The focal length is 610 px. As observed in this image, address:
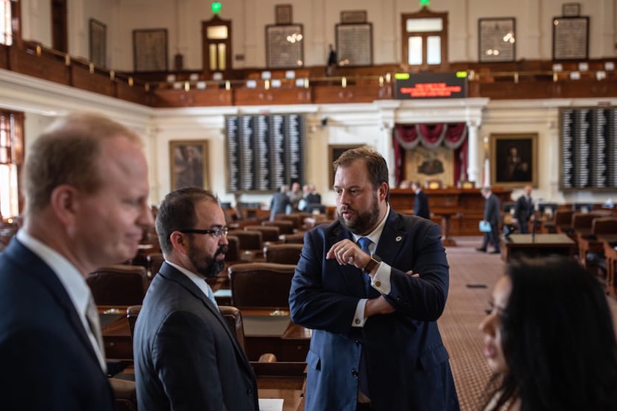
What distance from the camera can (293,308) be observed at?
232 cm

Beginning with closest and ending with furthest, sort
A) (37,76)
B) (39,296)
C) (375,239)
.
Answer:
(39,296) → (375,239) → (37,76)

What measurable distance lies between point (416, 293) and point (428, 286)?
70 mm

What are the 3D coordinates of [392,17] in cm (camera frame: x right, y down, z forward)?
(309, -692, 2234)

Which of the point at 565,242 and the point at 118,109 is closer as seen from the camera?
the point at 565,242

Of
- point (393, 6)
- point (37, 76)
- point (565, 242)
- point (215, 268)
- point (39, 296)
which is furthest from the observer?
point (393, 6)

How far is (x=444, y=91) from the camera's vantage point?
18.2m

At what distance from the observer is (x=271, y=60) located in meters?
22.9

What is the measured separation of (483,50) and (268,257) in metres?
18.8

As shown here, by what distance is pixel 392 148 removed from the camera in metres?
18.9

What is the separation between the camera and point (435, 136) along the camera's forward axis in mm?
18816

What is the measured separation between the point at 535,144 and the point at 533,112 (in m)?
1.00

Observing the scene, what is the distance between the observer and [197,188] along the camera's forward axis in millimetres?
2083

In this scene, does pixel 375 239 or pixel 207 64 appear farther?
pixel 207 64

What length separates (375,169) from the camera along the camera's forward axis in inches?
91.2

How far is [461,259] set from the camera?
12.4m

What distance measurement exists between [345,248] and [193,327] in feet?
1.96

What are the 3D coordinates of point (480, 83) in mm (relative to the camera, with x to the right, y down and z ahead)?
(5385, -3813, 18818)

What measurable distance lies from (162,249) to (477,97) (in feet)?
57.5

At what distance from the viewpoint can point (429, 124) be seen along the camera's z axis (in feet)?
61.8

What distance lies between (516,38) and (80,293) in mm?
23143

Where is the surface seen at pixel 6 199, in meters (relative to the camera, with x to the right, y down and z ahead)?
(-7.34, -0.13, 14.90)

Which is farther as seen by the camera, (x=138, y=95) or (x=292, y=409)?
(x=138, y=95)
